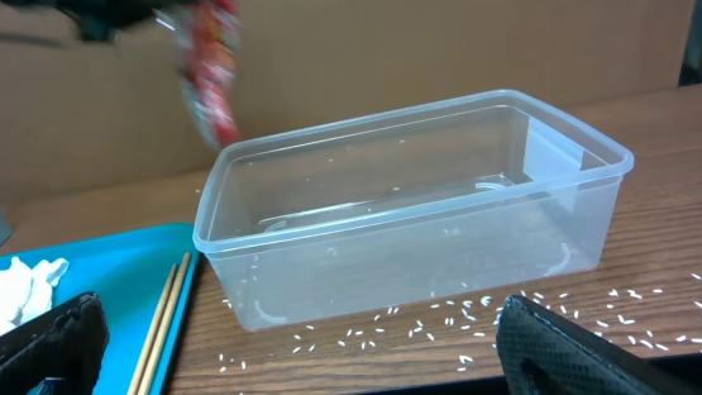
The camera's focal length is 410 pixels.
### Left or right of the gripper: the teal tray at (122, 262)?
Left.

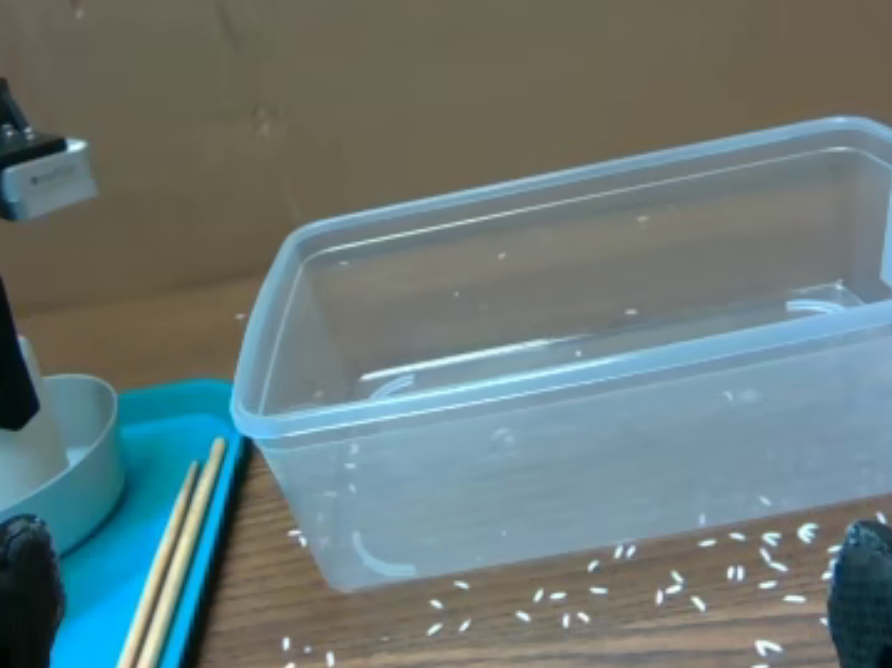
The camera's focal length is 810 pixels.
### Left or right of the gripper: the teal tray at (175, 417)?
Left.

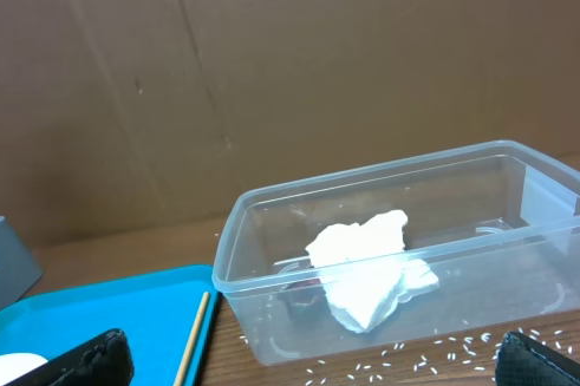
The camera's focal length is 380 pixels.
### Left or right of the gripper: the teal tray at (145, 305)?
Left.

